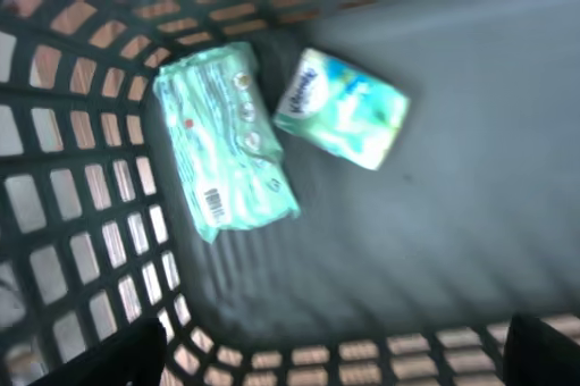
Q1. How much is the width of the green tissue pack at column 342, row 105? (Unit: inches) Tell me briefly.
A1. Just about 3.0 inches.

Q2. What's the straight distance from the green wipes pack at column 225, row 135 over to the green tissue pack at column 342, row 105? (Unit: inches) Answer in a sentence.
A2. I'd say 3.1 inches.

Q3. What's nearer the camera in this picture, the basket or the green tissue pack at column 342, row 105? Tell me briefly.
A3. Should be the basket.

